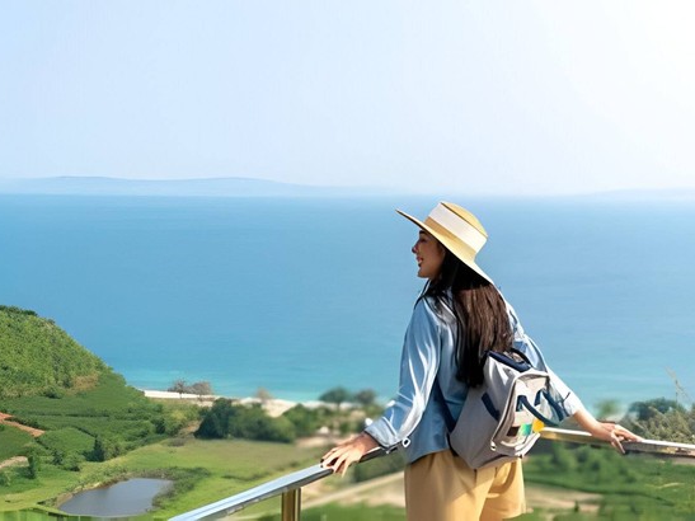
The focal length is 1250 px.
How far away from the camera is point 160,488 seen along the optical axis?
611 inches

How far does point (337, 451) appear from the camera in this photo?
2190 millimetres

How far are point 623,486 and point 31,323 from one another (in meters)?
15.6

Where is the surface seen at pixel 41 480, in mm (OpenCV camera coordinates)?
(-3763, 2709, 15377)

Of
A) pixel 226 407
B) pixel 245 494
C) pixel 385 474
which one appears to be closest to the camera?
pixel 245 494

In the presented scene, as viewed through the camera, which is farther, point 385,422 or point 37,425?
point 37,425

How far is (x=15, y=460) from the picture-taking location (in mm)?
15761

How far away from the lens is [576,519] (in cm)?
270

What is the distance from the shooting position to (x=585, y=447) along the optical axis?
8.67 ft

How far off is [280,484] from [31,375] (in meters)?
15.0

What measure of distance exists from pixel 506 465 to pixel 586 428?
0.75 ft

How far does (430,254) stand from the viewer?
2.34 metres

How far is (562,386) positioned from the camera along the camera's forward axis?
2415 millimetres

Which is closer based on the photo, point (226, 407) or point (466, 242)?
point (466, 242)

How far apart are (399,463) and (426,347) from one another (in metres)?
0.35

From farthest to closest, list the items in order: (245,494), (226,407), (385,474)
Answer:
(226,407) → (385,474) → (245,494)

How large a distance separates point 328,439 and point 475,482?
536 inches

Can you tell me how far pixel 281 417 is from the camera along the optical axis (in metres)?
15.6

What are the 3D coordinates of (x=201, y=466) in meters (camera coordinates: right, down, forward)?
(-1.82, 2.57, 15.59)

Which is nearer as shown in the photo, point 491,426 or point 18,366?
point 491,426

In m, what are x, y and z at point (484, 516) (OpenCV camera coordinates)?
(0.28, 0.52, 2.54)

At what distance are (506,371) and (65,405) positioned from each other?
15003 mm

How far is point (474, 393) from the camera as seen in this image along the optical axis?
90.9 inches
